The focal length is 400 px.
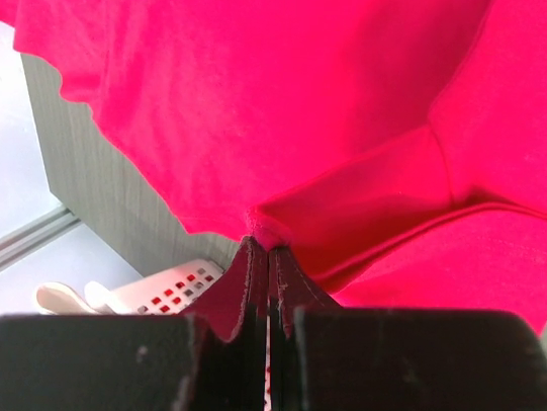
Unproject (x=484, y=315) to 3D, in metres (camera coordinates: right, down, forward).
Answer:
(0.019, 0.010, 0.035)

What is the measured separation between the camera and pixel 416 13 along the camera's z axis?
172mm

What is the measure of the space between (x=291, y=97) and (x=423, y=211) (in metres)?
0.100

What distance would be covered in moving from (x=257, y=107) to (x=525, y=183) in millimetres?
156

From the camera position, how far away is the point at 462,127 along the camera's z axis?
178mm

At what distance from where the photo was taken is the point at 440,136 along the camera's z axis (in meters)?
0.189

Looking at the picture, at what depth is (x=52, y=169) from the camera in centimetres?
52.6

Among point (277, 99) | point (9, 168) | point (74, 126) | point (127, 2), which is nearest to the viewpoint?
point (277, 99)

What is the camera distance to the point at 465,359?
32 mm

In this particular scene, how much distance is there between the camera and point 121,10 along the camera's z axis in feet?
0.921

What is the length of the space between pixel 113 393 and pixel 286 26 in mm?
214

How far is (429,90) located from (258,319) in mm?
155

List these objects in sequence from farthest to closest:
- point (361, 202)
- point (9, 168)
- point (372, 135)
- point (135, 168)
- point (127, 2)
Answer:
point (9, 168) > point (135, 168) > point (127, 2) > point (372, 135) > point (361, 202)

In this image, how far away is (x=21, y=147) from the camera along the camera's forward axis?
1.622ft

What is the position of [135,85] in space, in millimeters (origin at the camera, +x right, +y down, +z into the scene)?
(-110, -96, 315)

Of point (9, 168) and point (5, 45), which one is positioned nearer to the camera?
point (5, 45)

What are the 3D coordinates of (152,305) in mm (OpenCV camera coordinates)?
(-98, 80, 322)

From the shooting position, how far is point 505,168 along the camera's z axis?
6.87 inches

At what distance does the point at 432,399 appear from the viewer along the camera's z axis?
0.099ft

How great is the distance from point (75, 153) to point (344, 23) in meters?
0.377

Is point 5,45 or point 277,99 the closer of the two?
point 277,99

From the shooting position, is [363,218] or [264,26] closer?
[363,218]

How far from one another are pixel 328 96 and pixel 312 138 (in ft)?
0.097
